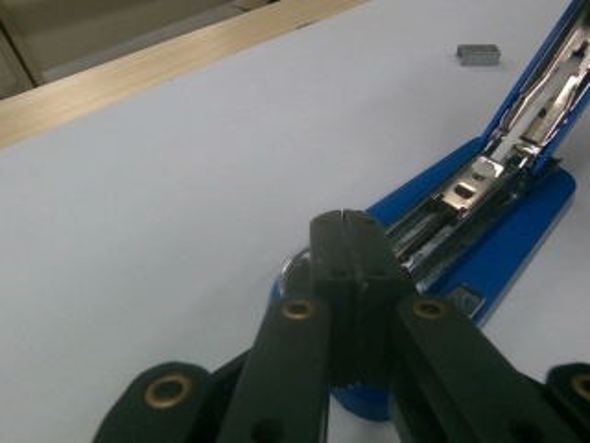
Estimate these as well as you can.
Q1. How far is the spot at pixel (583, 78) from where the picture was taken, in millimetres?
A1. It's roughly 140 mm from the lens.

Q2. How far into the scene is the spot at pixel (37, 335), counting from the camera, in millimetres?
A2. Maybe 136 mm.

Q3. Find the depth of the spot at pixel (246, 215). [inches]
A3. The depth is 6.7 in.

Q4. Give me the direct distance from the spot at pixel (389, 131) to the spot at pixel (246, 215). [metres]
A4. My estimate is 0.089 m.

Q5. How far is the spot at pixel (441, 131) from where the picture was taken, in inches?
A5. Looks like 8.0 in.

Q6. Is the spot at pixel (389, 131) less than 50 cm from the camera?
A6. Yes.

